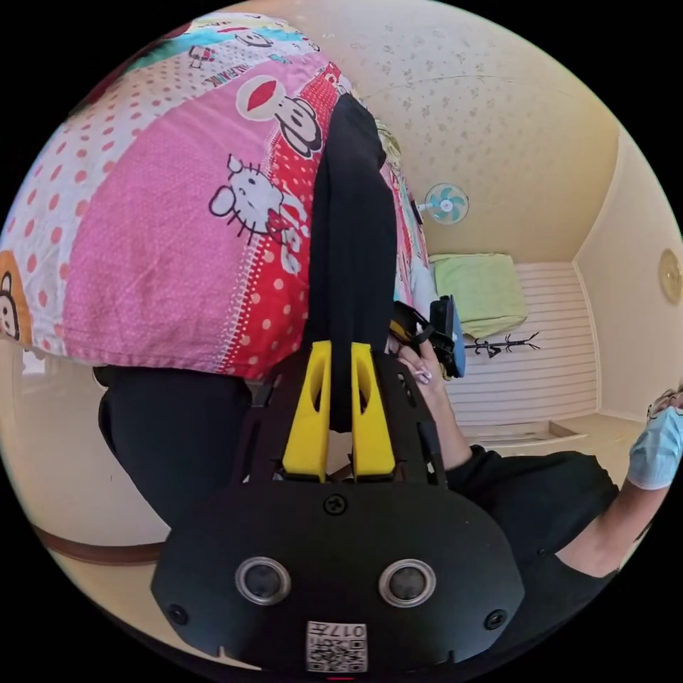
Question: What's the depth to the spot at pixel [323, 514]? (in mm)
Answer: Somewhere near 43 millimeters.

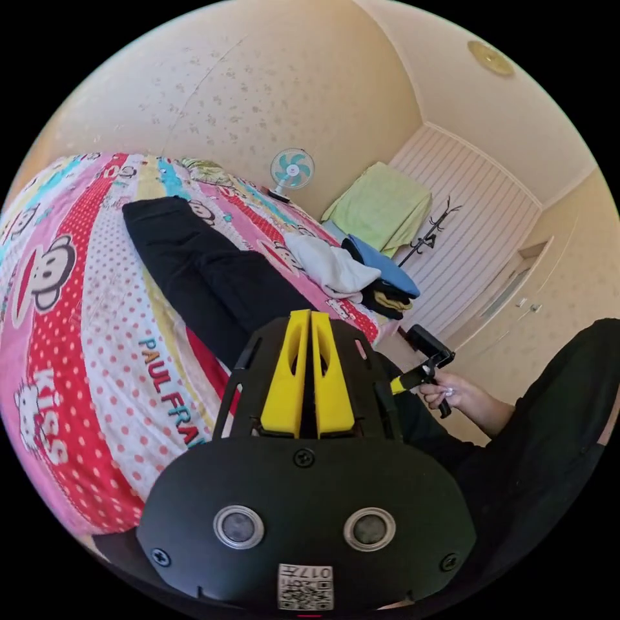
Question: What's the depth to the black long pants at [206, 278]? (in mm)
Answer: Somewhere near 207 millimeters.

